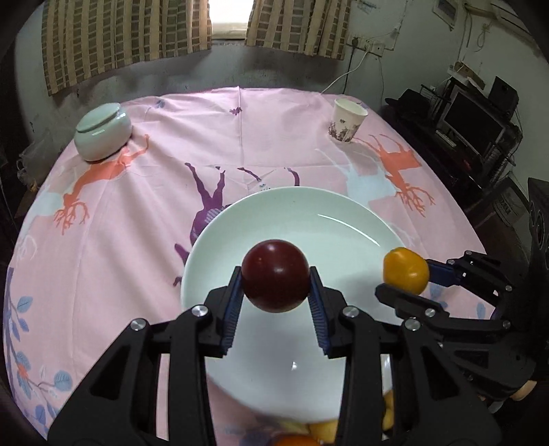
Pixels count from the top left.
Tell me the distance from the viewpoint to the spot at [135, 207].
From the viewpoint of this photo, the spot at [135, 207] is 24.8 cm away.
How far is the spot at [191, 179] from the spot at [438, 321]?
The actual distance between the spot at [191, 179] and the spot at [438, 321] is close to 32.3 cm.
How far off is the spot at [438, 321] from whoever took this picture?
The spot at [438, 321] has a depth from the camera of 8.4 cm.
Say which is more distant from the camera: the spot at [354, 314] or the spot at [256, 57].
Of the spot at [354, 314] and the spot at [256, 57], the one sitting further away is the spot at [256, 57].
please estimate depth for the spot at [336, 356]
Along the camera's viewing axis, the spot at [336, 356] is 6.5 cm out.
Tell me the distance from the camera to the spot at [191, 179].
The spot at [191, 179] appears at a camera distance of 29.1 cm.
